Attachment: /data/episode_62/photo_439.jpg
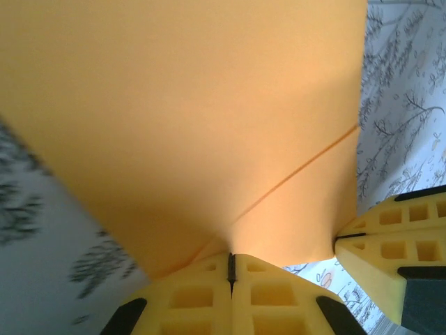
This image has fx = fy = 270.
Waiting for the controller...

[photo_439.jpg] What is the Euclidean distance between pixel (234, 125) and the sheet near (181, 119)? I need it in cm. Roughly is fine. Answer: 2 cm.
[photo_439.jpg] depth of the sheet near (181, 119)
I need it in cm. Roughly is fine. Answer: 7 cm.
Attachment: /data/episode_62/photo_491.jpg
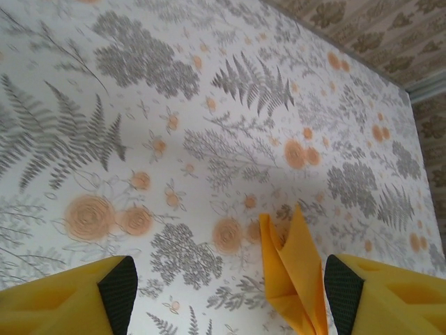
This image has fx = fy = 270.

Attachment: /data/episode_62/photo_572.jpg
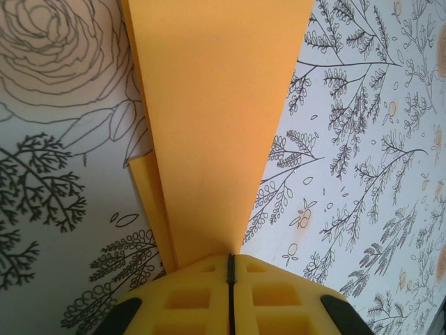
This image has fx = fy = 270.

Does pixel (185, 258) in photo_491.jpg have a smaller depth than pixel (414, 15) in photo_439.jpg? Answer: Nope.
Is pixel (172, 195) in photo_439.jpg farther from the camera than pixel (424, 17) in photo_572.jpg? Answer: Nope.
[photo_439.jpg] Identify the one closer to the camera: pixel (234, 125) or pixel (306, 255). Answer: Pixel (234, 125).
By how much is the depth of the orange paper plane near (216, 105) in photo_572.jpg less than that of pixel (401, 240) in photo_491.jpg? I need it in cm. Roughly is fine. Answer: 46 cm.
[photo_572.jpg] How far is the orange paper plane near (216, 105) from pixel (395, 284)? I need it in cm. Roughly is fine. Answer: 21 cm.
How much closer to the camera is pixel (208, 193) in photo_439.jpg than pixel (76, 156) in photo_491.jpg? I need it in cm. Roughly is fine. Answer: 17 cm.
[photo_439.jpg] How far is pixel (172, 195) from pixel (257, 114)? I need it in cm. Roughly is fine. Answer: 4 cm.
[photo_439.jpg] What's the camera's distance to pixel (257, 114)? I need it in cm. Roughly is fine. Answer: 8 cm.
